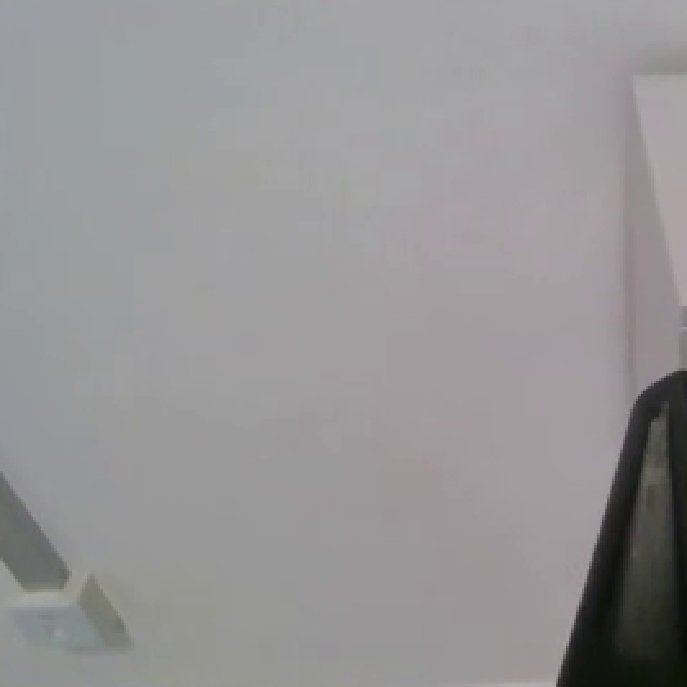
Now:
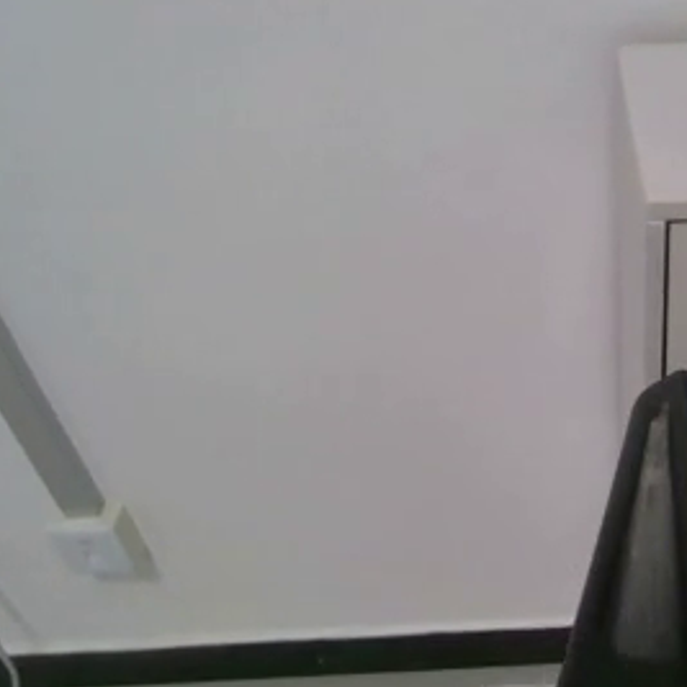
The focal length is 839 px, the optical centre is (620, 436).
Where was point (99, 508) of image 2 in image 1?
[62, 580]
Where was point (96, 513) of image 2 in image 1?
[59, 586]
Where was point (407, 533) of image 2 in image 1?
[401, 600]
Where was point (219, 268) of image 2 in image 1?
[181, 326]
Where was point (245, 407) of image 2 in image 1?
[217, 473]
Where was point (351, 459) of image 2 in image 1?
[336, 525]
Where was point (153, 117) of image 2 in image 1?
[95, 160]
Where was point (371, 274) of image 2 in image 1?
[353, 330]
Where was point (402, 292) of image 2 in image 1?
[389, 349]
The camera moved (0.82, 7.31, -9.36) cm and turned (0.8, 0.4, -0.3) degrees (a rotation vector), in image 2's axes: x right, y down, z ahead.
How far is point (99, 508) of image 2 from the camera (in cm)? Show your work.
Same point in image 1: (62, 580)
Lens distortion: small
With the camera's turn undone = (62, 580) rotated by (-0.8, -0.4, 0.3) degrees = (51, 590)
Parallax in y = 590 - 508 = 82 px
Pixels from centre = 590 - 436 = 154 px
Depth = (focal length * move down - pixels from centre * move ahead) / parallax = (839 * 7.31 - 154 * (-9.36)) / 82 = (6133.09 - (-1441.44)) / 82 = 7574.53 / 82 = 92.4 cm
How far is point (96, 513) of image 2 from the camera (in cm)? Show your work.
Same point in image 1: (59, 586)
Lens distortion: small
With the camera's turn undone = (59, 586) rotated by (-0.8, -0.4, 0.3) degrees = (48, 596)
Parallax in y = 596 - 513 = 83 px
Pixels from centre = 596 - 436 = 160 px
Depth = (focal length * move down - pixels from centre * move ahead) / parallax = (839 * 7.31 - 160 * (-9.36)) / 83 = (6133.09 - (-1497.6)) / 83 = 7630.69 / 83 = 91.9 cm
